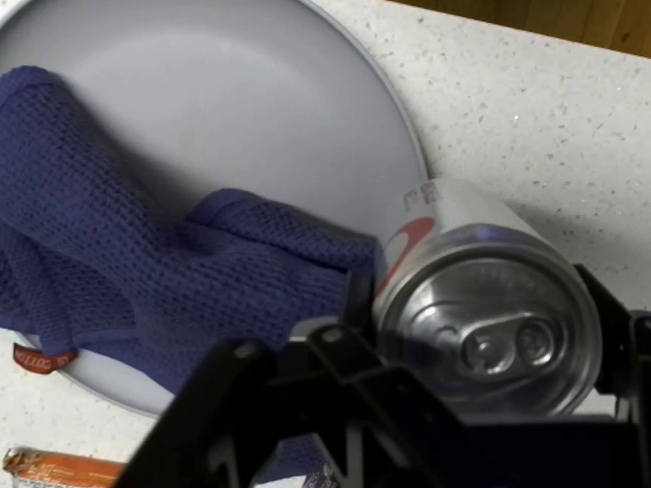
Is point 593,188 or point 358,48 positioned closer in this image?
point 358,48

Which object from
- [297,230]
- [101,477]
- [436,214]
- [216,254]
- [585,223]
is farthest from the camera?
[101,477]

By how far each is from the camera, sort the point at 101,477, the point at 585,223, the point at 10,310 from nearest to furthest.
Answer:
the point at 585,223 < the point at 10,310 < the point at 101,477

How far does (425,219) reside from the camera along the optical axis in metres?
0.165

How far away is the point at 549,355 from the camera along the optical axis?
5.34 inches

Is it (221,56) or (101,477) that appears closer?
(221,56)

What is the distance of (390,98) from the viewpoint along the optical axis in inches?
10.67

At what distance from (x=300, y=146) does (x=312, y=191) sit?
0.025 m

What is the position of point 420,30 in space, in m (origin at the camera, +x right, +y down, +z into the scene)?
(0.048, -0.108, 0.270)

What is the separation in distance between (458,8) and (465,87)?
866 millimetres

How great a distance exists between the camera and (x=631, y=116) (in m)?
0.269

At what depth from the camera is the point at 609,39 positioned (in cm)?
101.6

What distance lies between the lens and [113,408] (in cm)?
37.4

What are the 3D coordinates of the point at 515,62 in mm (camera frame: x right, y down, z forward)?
(97, -92, 269)

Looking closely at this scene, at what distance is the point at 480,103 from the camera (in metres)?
0.278

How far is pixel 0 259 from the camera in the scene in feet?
1.076

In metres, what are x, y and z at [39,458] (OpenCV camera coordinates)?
(-0.192, 0.145, 0.384)

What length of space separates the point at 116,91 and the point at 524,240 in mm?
241

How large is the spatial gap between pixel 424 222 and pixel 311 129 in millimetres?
141

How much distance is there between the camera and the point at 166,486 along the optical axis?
0.269 ft

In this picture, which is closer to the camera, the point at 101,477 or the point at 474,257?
the point at 474,257

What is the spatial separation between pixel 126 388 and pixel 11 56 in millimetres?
200

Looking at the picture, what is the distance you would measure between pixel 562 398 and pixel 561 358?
11 mm
